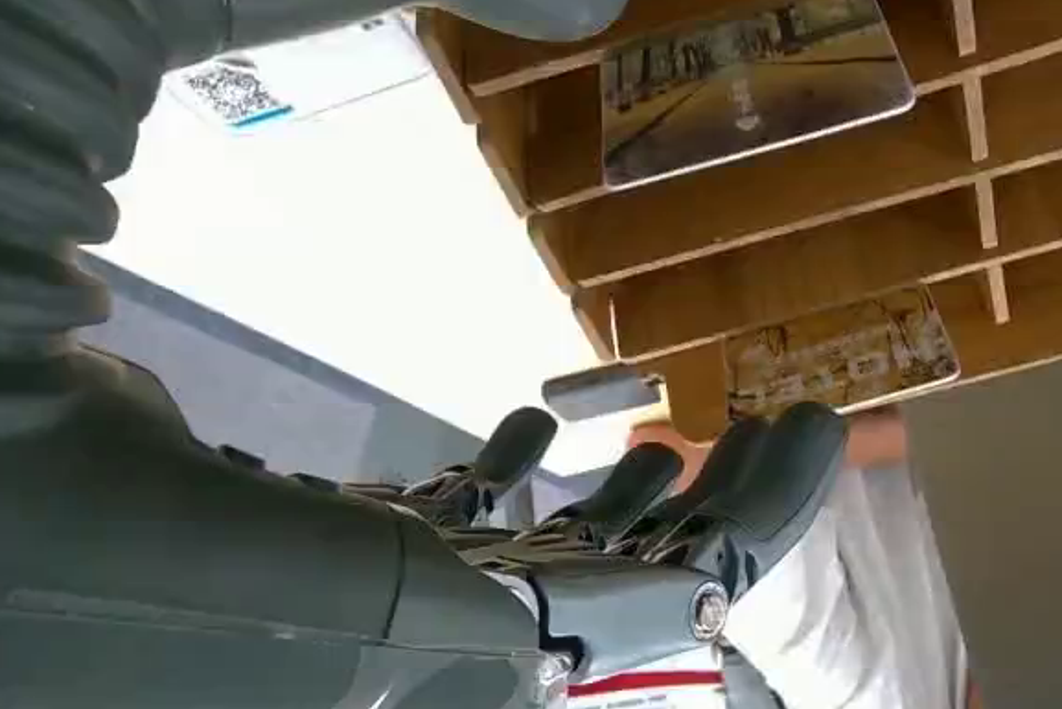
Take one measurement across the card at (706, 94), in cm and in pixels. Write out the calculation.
Actual size ≈ 5.3 cm
Endpoints: (604, 124), (893, 42)
Size in pixels = sqrt((893 - 604)^2 + (124 - 42)^2) = 300 px
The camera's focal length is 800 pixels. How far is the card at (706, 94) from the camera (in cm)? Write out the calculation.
Distance = focal length * actual size / size in pixels = 800 * 5.3 / 300 = 14.1 cm
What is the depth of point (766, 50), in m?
0.145
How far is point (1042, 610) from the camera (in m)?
0.317
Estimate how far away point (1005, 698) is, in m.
0.304
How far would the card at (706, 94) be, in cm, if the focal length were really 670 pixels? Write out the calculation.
Distance = focal length * actual size / size in pixels = 670 * 5.3 / 300 = 11.8 cm
